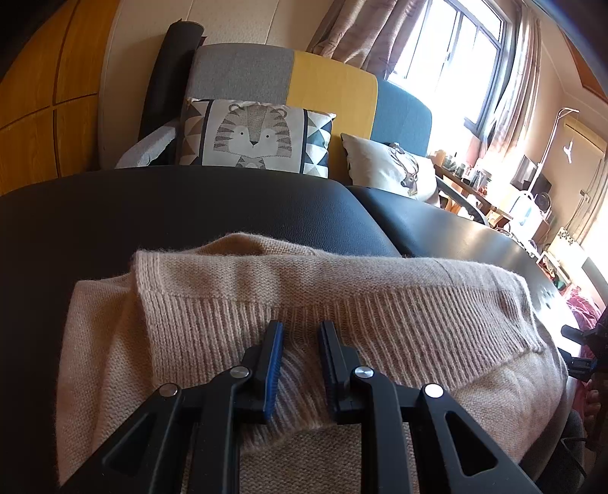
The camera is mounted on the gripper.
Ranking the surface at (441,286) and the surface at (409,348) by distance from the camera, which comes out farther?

the surface at (441,286)

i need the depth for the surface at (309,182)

about 35.5 cm

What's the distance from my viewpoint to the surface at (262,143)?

about 64.3 cm

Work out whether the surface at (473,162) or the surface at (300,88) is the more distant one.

the surface at (473,162)

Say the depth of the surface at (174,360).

about 8.9 cm

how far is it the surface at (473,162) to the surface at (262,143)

about 163.1 cm

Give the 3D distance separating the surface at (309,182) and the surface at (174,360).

about 32.6 cm

